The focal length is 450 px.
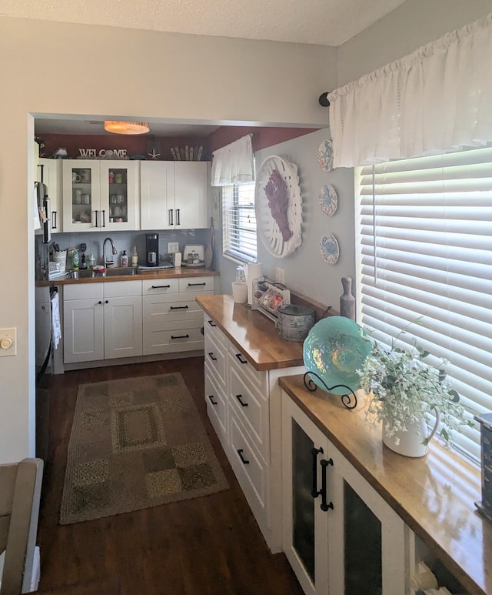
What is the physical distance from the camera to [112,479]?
2.80 meters

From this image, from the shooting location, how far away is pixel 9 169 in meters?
1.93

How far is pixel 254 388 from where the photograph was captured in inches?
89.8

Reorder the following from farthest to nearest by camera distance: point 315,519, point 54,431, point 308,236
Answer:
1. point 54,431
2. point 308,236
3. point 315,519

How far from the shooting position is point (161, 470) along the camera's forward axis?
2.88m

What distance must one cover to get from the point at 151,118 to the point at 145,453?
214cm

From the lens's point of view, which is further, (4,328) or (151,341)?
(151,341)

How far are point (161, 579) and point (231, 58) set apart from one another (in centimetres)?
245

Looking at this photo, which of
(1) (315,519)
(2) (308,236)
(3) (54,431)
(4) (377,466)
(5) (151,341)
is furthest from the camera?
(5) (151,341)

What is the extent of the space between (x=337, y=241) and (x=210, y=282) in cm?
277

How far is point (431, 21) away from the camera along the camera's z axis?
1.65m

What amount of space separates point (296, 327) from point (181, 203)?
309cm

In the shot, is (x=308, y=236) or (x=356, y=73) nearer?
(x=356, y=73)

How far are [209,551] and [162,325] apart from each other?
9.58 ft

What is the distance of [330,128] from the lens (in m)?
2.16

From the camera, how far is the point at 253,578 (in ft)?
6.72

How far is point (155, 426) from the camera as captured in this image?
3.46m

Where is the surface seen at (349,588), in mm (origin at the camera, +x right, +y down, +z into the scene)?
(355, 998, 1558)

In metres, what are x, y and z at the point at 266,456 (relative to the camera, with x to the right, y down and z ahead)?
(0.10, 0.76, 2.18)

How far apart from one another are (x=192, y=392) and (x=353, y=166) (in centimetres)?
270

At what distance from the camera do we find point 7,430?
205 cm

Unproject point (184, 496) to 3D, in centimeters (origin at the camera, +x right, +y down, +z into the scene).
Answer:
(-36, 116, 264)

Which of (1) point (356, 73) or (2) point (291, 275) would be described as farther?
(2) point (291, 275)
